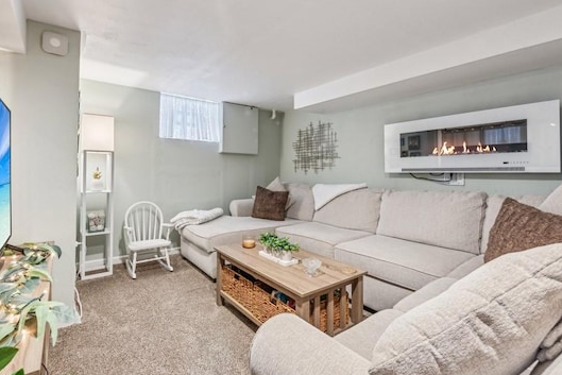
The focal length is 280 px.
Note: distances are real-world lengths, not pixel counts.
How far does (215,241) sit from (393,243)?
1721 mm

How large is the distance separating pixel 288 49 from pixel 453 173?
2.04 meters

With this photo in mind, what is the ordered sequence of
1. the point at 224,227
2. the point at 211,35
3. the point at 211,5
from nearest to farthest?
the point at 211,5 < the point at 211,35 < the point at 224,227

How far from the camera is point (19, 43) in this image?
166cm

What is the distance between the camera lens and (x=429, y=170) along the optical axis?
2.92 metres

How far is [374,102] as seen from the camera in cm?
340

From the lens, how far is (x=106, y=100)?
3.15m

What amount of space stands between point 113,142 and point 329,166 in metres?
2.81

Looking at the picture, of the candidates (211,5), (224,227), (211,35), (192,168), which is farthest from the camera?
(192,168)

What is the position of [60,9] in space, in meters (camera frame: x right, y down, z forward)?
(-1.46, -1.18, 1.69)

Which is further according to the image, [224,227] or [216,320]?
[224,227]

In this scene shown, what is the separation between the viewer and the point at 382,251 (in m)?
2.37

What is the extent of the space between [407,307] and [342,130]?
2809 millimetres

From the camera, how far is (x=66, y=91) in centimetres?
194

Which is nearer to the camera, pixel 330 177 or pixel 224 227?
pixel 224 227

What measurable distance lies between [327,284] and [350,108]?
2643mm

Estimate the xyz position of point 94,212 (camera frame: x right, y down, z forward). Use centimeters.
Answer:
(-209, 28, 299)

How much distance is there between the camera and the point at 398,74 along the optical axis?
2.58 m

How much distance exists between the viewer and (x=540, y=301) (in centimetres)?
65

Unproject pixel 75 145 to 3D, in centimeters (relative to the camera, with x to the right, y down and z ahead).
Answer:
(-155, -32, 199)

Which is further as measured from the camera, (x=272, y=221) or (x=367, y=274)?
(x=272, y=221)

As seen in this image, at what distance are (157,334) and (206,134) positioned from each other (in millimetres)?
2783

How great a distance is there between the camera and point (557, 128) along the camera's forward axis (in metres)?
2.19
